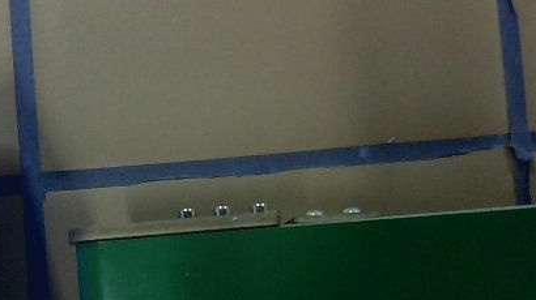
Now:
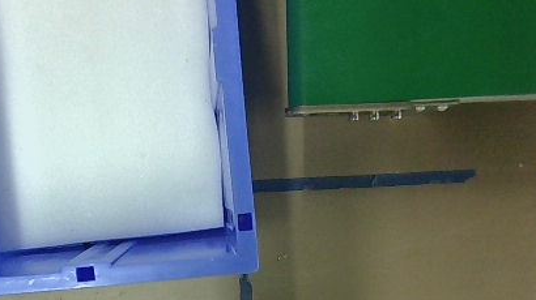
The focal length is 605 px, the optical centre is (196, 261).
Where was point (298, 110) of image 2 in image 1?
out of view
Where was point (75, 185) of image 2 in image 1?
out of view
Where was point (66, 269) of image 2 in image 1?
out of view
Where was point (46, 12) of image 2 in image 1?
out of view
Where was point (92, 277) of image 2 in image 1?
out of view
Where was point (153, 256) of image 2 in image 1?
out of view
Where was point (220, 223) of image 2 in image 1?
out of view
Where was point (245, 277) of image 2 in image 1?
out of view
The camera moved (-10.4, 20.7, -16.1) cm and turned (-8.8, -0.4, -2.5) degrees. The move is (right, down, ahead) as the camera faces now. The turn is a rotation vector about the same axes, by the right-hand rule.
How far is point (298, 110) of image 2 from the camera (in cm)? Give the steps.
In image 1: out of view, so can't triangulate
Estimated depth ≈ 40.5 cm
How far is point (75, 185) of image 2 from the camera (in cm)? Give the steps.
In image 1: out of view, so can't triangulate
Estimated depth ≈ 44.5 cm
